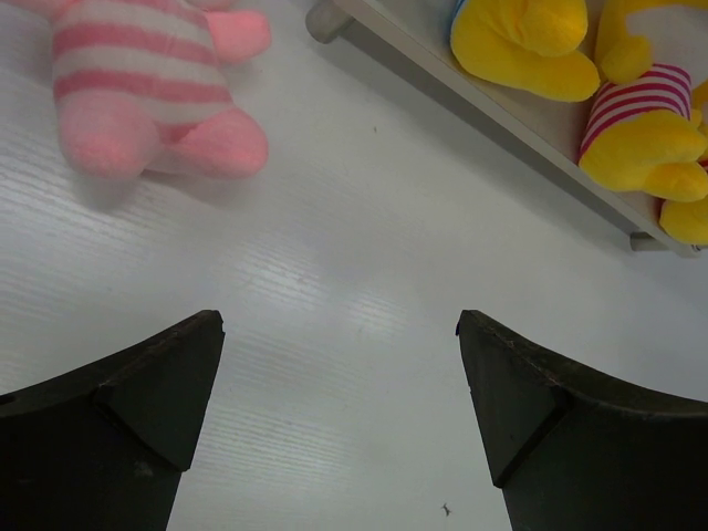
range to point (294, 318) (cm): 29.7
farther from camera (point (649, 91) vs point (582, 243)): point (582, 243)
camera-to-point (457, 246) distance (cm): 37.6
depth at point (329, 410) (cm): 31.1
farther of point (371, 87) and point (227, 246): point (371, 87)
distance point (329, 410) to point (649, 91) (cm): 32.5
